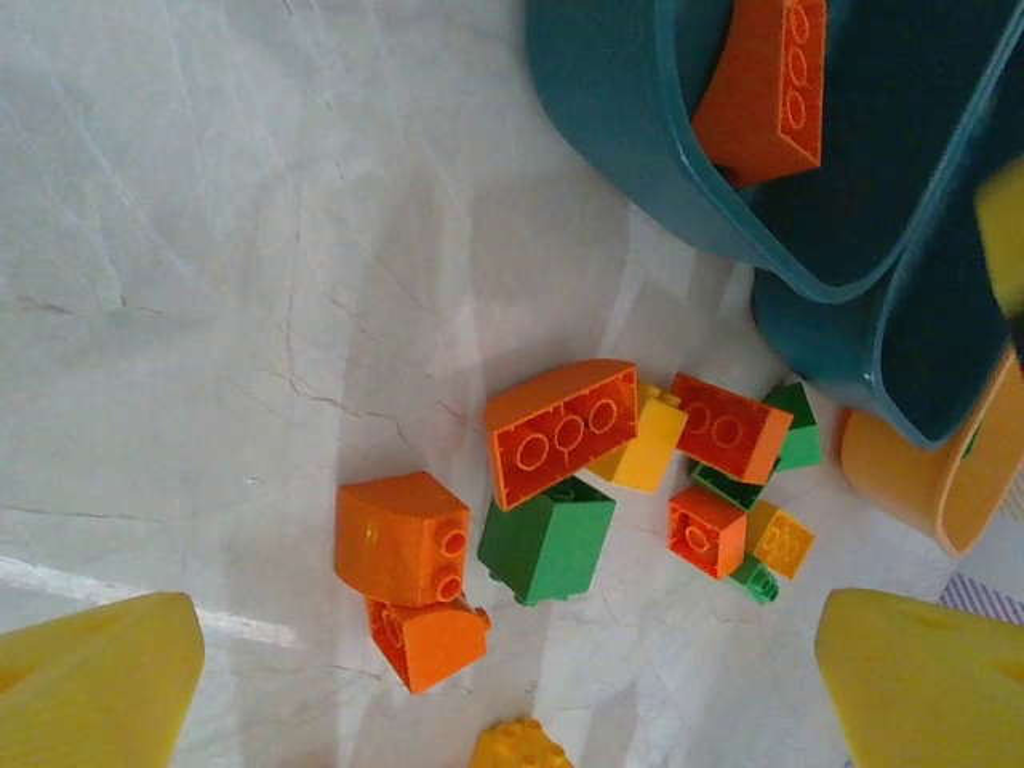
The green cube has a depth from the camera of 215 millimetres.
For the green cube, the width is 44 millimetres.
